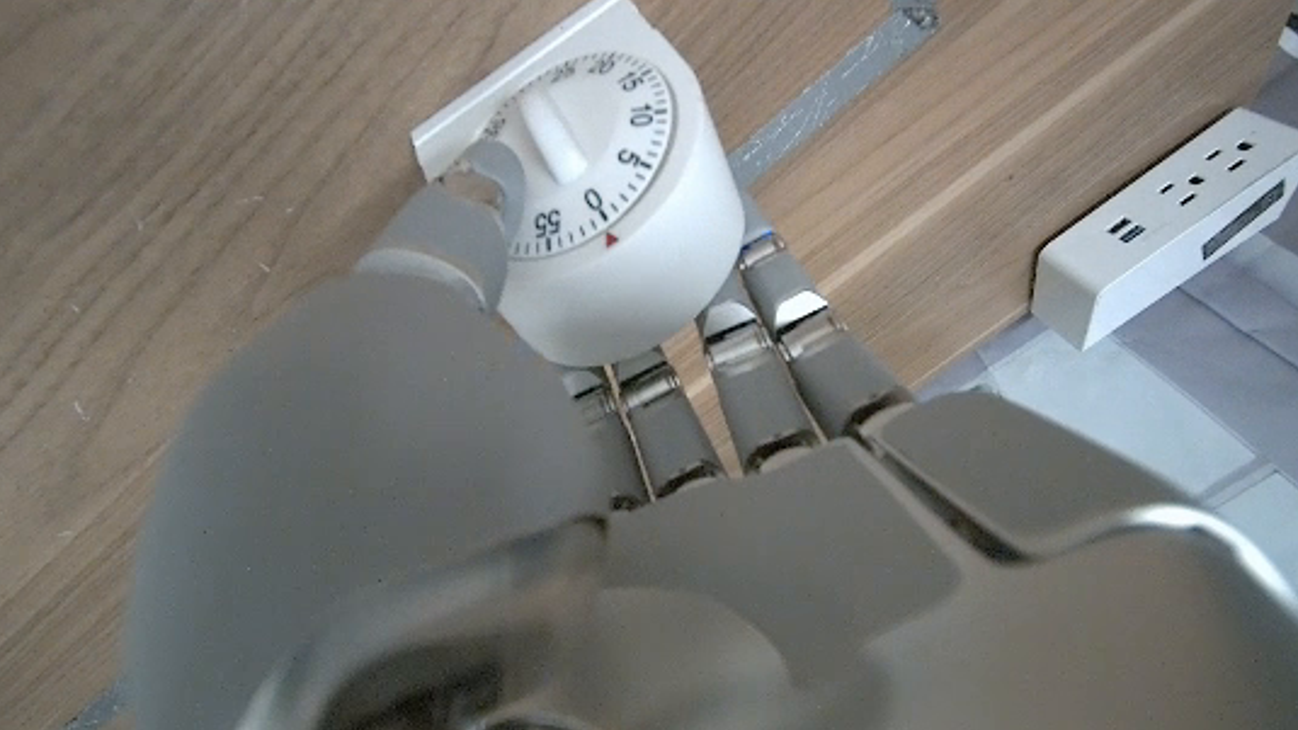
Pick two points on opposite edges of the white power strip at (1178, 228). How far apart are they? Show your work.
Real span ≈ 7.4 cm
Opposite edges: (1140, 175), (1205, 265)
Apparent span = √((1205 - 1140)² + (265 - 175)²) = 111 px
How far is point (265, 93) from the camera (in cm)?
15.2
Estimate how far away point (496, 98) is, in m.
0.165
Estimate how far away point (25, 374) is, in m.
0.175
